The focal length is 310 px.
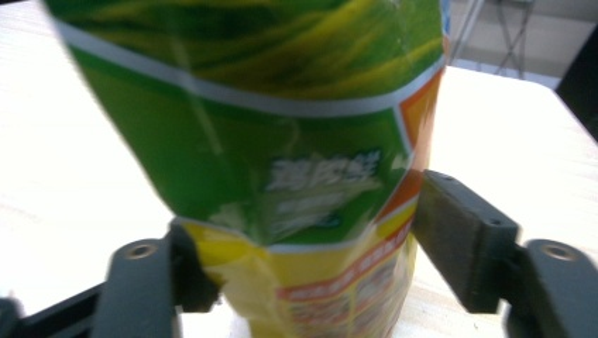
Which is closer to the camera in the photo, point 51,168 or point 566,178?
point 51,168

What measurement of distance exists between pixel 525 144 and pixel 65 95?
1.461ft

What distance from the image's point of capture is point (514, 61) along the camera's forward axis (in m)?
1.295

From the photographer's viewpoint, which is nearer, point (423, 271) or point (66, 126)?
point (423, 271)

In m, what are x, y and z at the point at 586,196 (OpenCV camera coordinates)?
(0.225, 0.021, 0.237)

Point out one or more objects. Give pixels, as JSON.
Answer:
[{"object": "pouch", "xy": [282, 141]}]

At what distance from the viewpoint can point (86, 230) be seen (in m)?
0.182

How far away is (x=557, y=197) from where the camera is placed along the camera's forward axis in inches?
9.16

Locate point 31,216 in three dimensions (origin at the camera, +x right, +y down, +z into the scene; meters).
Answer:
(-0.164, 0.028, 0.187)

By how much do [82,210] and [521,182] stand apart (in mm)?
321

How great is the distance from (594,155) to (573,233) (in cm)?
13.0

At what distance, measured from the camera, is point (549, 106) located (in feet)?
1.154

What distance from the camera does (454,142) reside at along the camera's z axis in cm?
28.0

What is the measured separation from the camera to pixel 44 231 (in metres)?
0.180

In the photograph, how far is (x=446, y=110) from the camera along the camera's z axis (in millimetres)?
324

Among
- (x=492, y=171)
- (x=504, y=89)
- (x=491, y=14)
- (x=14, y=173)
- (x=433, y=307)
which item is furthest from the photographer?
(x=491, y=14)

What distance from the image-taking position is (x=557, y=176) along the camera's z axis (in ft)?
0.831

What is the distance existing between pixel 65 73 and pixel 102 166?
0.596ft
